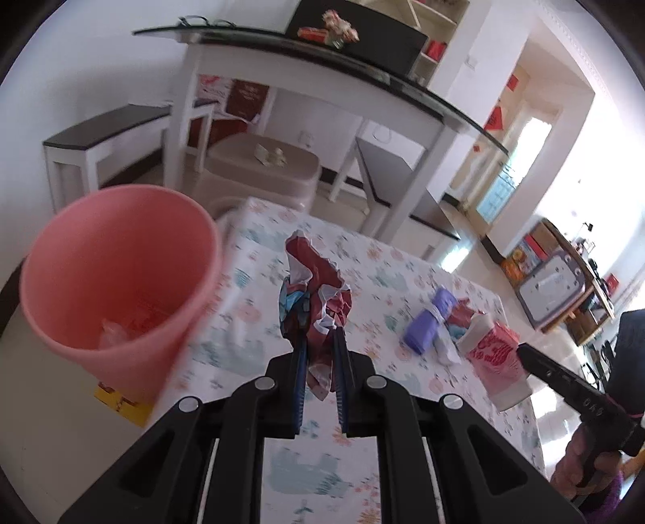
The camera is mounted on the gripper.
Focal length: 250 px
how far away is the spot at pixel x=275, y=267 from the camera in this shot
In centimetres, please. Roughly 28.2 centimetres from the viewpoint.
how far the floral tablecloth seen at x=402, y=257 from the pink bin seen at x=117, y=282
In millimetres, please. Around 436 millimetres.
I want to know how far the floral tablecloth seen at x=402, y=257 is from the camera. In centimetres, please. I'd say 38.3 centimetres.
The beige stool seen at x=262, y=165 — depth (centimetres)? Looks like 49.3 centimetres.
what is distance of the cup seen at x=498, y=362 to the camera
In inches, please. Looks like 6.2 inches.
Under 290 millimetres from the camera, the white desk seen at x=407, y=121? No.
